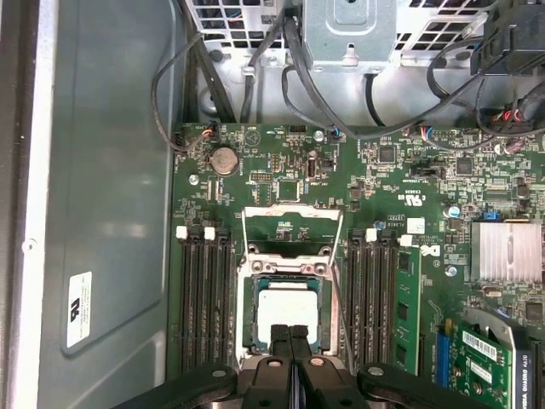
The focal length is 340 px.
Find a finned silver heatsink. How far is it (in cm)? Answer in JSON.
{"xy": [508, 250], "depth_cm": 24.0}
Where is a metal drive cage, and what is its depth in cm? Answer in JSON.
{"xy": [349, 29], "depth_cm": 17.6}
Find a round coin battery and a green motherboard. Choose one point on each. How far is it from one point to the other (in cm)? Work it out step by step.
Round coin battery: at (222, 159), depth ≈ 25.4 cm
Green motherboard: at (281, 162), depth ≈ 25.8 cm
Difference across the image ≈ 4.4 cm
Depth difference = 25.8 − 25.4 = 0.4 cm
Total distance = √(difference across the image² + depth difference²) = √(4.4² + 0.4²) = 4.4 cm
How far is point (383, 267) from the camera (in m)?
0.248
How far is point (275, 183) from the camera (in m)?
0.257
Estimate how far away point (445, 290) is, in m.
0.249
